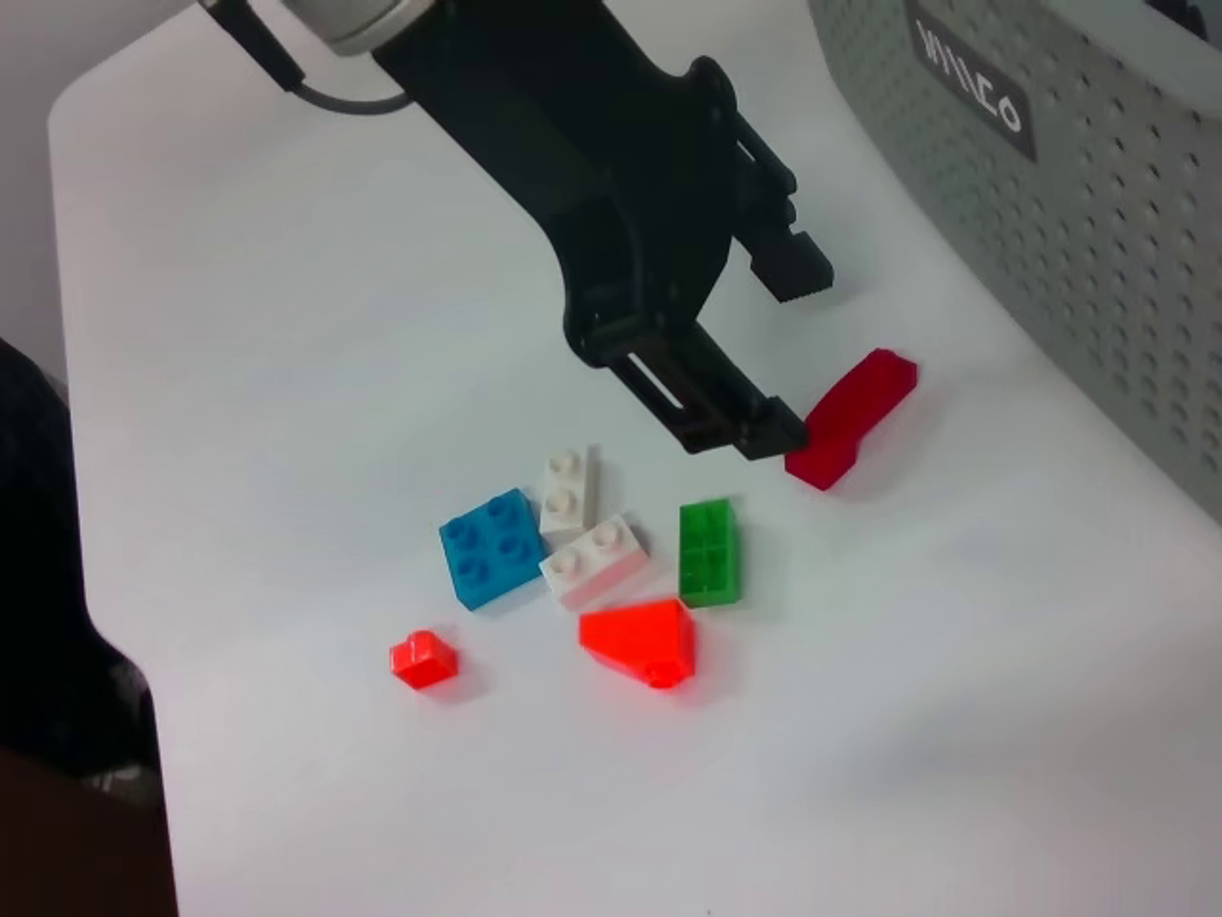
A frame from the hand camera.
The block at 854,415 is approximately 1.8 cm in width.
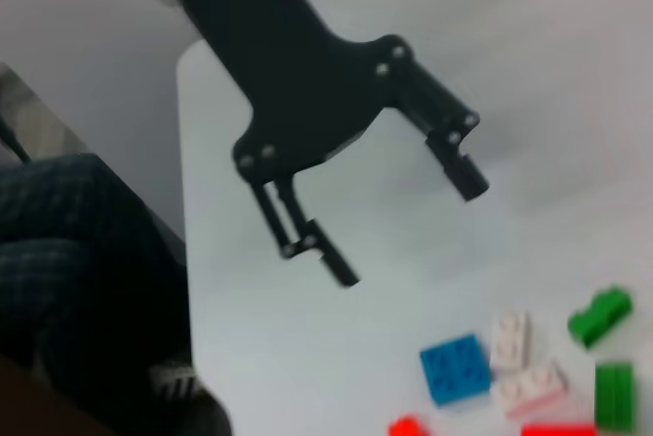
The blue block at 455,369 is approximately 3.3 cm in width.
